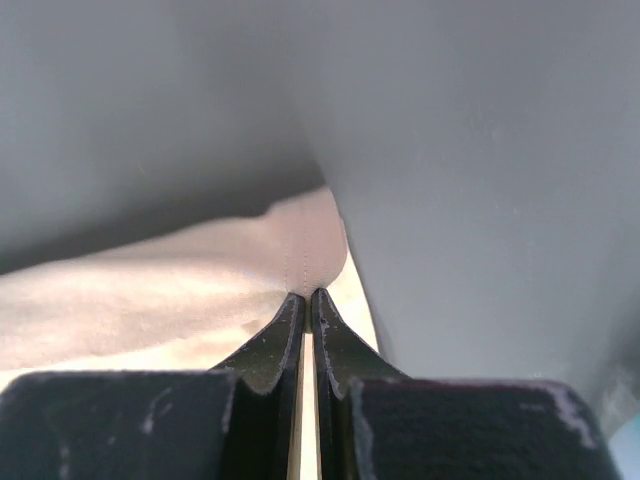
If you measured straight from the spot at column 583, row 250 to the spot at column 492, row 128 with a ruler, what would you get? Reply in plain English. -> Close to 3.1 inches.
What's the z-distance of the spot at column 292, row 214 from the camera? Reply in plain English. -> Depth: 7.9 inches.
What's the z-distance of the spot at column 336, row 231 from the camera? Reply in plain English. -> It's about 7.9 inches away.
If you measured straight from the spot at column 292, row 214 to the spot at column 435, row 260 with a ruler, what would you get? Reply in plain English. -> About 3.1 inches apart.
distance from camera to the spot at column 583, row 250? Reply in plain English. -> Maybe 7.7 inches.
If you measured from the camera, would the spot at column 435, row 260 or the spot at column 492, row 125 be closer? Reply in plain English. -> I'd say the spot at column 492, row 125.
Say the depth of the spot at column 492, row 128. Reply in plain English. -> 7.1 inches, roughly.
